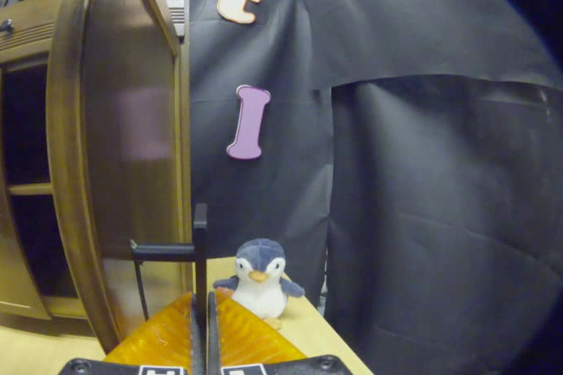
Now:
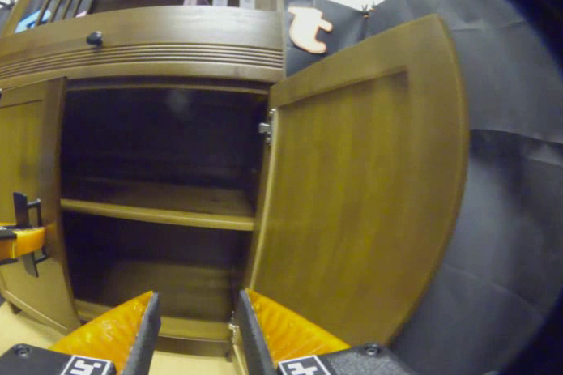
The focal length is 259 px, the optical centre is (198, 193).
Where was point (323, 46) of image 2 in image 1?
[252, 16]
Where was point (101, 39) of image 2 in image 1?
[11, 25]
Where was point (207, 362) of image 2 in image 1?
hidden
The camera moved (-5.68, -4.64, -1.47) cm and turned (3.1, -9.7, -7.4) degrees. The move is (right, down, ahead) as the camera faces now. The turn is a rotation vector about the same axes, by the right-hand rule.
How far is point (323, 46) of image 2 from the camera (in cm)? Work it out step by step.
In image 1: (252, 16)
Lens distortion: too large to triangulate
Depth by eye ≈ 80.3 cm
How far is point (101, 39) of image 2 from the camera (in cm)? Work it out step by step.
In image 1: (11, 25)
Lens distortion: too large to triangulate
Depth by eye ≈ 31.6 cm
